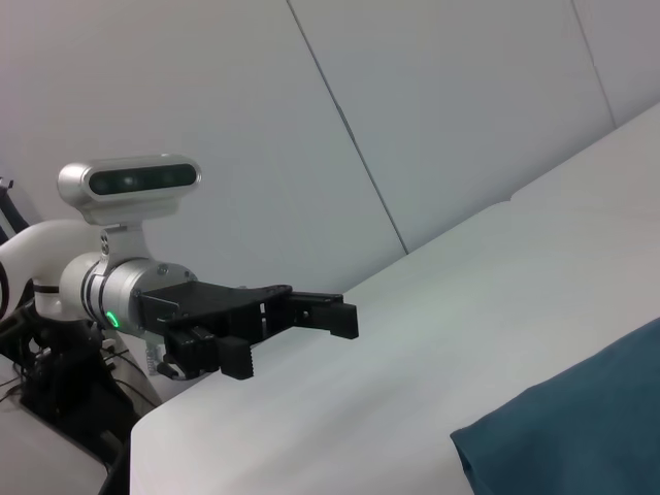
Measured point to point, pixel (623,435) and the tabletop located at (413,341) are 27.2 centimeters apart.
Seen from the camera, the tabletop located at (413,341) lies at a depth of 64.1 centimeters.
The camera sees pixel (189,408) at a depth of 76.2 centimeters.
